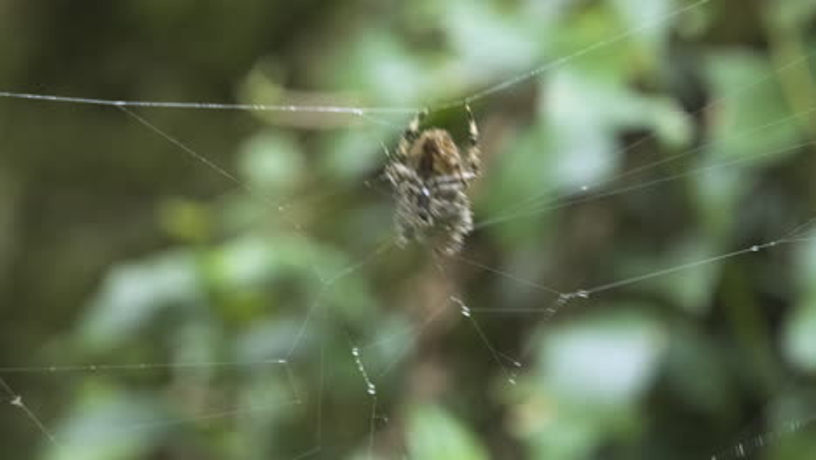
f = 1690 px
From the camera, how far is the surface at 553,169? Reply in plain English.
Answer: It's roughly 66.2 cm from the lens.
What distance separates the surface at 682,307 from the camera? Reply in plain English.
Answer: It's roughly 67.1 cm from the lens.
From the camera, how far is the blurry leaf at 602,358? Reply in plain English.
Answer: Approximately 65.3 cm.
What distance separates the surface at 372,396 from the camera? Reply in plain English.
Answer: The depth is 73.9 cm.
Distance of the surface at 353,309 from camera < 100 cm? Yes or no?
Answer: yes
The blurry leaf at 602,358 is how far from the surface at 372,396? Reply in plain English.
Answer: It's about 12.7 cm.
